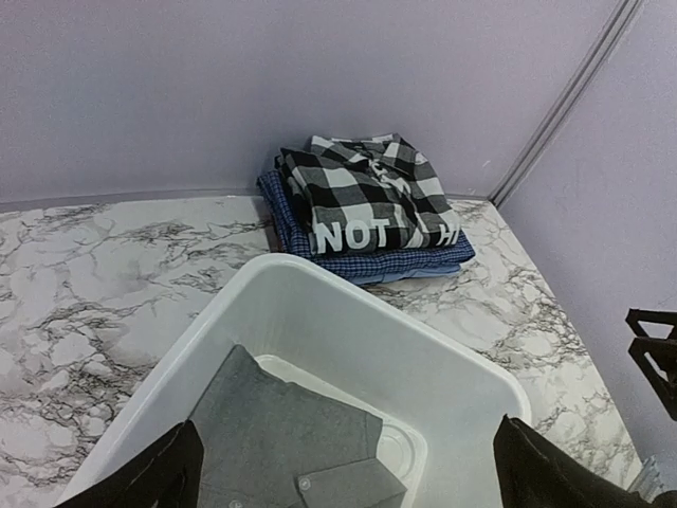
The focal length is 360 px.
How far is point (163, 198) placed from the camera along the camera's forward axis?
50.8cm

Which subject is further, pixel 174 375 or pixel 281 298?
pixel 281 298

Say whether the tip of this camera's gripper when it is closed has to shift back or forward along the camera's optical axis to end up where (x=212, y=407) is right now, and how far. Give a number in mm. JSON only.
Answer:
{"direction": "forward", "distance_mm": 169}

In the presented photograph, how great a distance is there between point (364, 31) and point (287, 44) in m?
0.111

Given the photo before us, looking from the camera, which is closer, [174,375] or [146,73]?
[174,375]

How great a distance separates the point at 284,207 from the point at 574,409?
0.577m

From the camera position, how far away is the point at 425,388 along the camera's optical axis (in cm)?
33.0

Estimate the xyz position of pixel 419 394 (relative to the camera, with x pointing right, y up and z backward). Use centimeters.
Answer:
(7.5, -13.5, -34.0)

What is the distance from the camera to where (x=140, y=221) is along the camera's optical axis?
0.467m

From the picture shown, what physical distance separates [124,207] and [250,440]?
39.4cm

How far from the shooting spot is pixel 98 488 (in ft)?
0.176

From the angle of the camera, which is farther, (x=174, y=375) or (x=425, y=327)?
(x=425, y=327)

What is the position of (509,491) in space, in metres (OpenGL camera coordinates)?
(0.046, -0.065, -0.079)

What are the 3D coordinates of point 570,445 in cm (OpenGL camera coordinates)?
(36.3, -29.5, -44.3)

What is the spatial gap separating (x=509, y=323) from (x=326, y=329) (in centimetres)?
39.2

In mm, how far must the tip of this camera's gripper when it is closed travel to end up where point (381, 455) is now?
300

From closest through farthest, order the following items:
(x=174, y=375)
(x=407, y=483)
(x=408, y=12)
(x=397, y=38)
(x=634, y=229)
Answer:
(x=174, y=375) → (x=407, y=483) → (x=408, y=12) → (x=397, y=38) → (x=634, y=229)

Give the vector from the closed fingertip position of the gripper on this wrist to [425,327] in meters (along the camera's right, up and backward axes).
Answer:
(0.067, -0.003, -0.199)

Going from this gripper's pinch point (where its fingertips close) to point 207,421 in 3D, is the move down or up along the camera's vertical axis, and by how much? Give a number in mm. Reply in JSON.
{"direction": "down", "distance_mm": 78}

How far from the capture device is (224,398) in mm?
275

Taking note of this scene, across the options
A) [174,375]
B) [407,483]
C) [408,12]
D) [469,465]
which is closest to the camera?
[174,375]

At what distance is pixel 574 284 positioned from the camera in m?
0.677

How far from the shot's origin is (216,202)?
0.537 metres

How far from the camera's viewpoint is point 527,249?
79.6 cm

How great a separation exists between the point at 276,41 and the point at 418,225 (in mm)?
314

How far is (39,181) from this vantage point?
0.408 m

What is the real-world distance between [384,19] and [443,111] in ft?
0.717
